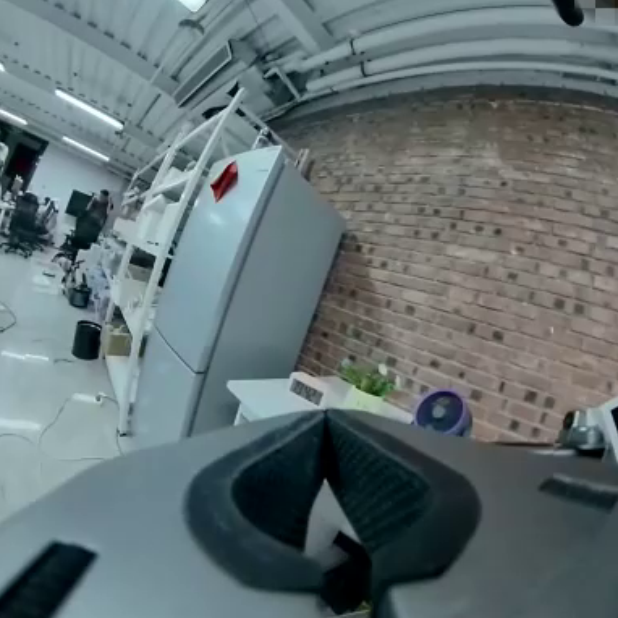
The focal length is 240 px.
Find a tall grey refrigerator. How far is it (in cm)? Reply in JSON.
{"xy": [238, 285], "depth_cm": 81.0}
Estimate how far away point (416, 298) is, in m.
1.00
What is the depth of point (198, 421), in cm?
79.3
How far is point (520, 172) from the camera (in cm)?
84.5
